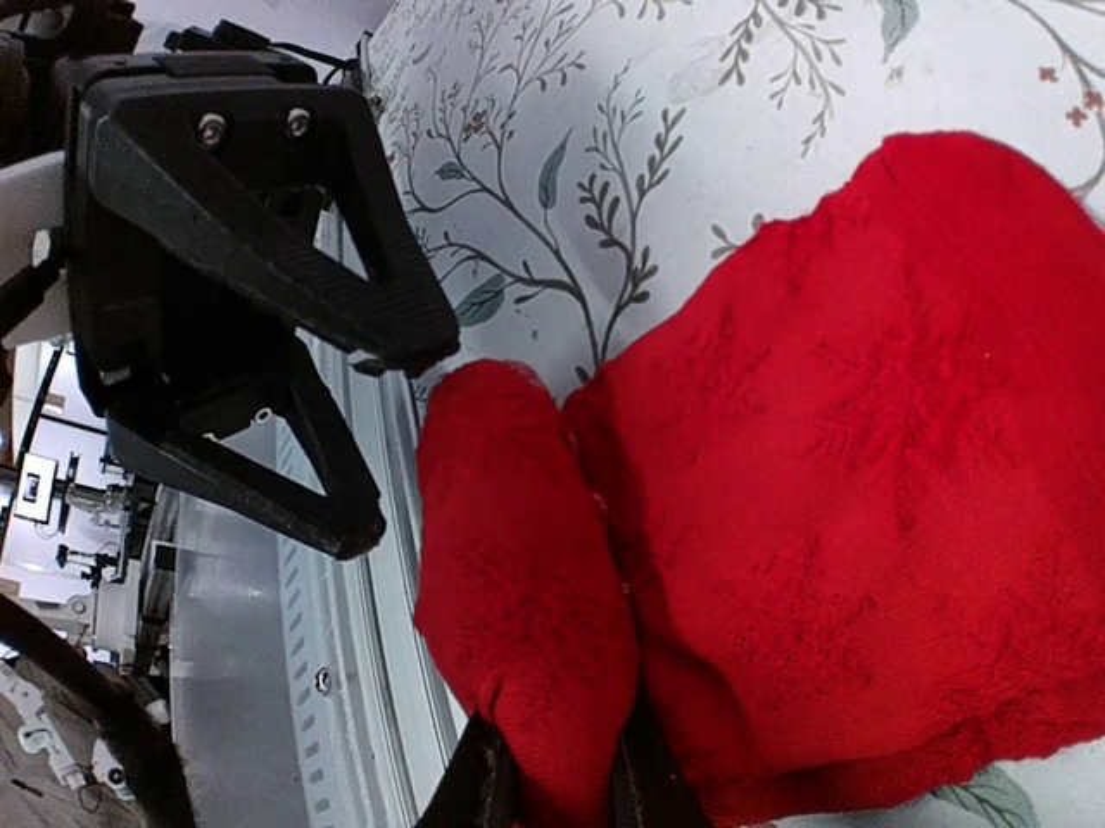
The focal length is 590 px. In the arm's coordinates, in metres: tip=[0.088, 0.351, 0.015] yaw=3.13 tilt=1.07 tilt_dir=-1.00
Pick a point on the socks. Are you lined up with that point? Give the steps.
Socks: at (518, 587)
Where the gripper would land if lowered straight down: (563, 711)
Gap right in the image ≈ 0.009 m (as if seen from straight overhead; perspective puts the point's pixel left of the landing spot)
Gap up in the image ≈ 0.021 m
Image right, in the arm's axes = (cos(yaw), sin(yaw)) = (cos(3.13), sin(3.13)) = (-1.000, 0.012)
Image up, in the arm's axes = (-sin(yaw), cos(yaw)) = (-0.012, -1.000)
Move = gap right · image right + gap up · image up = 0.009 · (-1.000, 0.012) + 0.021 · (-0.012, -1.000) = (-0.009, -0.021) m
New position = tip + move = (0.088, 0.351) + (-0.009, -0.021) = (0.079, 0.330) m
Length of the move = √((-0.009)² + (-0.021)²) = 0.023 m
Lined up (within 0.02 m)? 0.023 ≥ 0.02, so no
